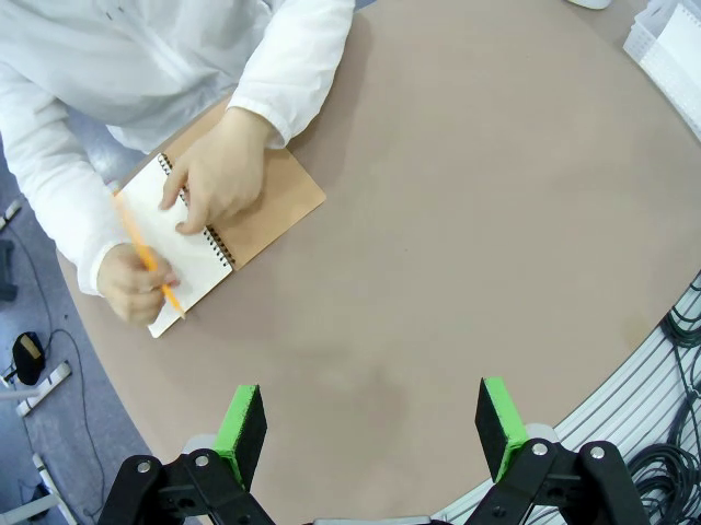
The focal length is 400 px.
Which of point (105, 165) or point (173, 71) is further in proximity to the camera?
point (105, 165)

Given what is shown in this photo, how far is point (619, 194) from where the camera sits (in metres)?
0.423

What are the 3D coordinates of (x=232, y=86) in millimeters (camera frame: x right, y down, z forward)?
(-180, -279, 551)

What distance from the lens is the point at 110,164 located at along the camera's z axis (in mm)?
1483

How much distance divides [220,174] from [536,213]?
364 mm

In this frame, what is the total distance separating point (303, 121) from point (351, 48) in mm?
148

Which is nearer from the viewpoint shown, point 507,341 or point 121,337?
point 507,341

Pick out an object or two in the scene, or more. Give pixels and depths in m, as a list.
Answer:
- pencil [147, 258]: 0.418 m
- notebook [280, 214]: 0.463 m
- table [459, 219]: 0.442 m

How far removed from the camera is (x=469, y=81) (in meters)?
0.462

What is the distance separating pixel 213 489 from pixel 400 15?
23.17 inches

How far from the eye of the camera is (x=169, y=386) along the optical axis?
454mm

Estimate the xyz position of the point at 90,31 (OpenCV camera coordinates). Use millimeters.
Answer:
(-337, -308, 370)

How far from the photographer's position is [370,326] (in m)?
0.437

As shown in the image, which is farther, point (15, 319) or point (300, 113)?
point (15, 319)

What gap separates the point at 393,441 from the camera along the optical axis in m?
0.418

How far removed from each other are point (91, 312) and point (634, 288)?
731 millimetres

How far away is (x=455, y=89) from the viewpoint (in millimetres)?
463

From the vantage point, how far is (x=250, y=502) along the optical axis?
0.259ft
